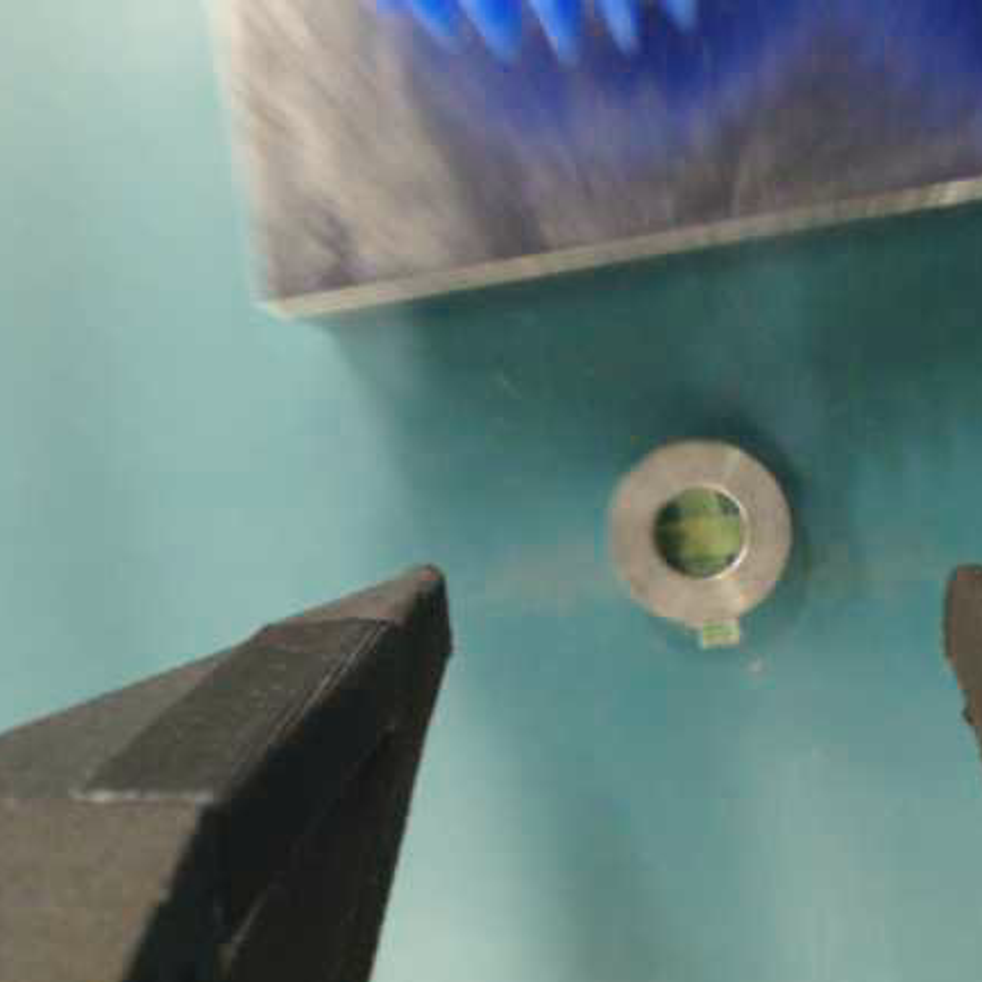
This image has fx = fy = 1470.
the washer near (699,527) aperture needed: 2.3 cm
